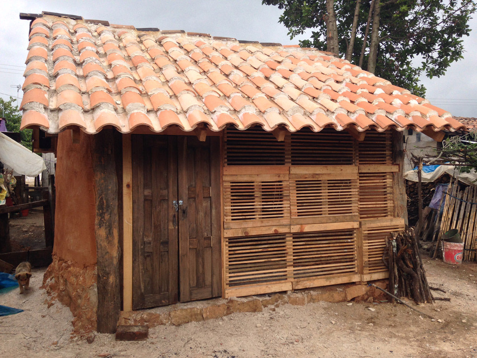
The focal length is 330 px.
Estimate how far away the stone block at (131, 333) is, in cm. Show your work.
Endpoints: (115, 333), (148, 333)
Physical size ≈ 36.5 cm
Size in pixels = 148 - 115 = 33 px
Depth = focal length × physical size / size in pixels = 330 × 36.5 / 33 = 365.0 cm
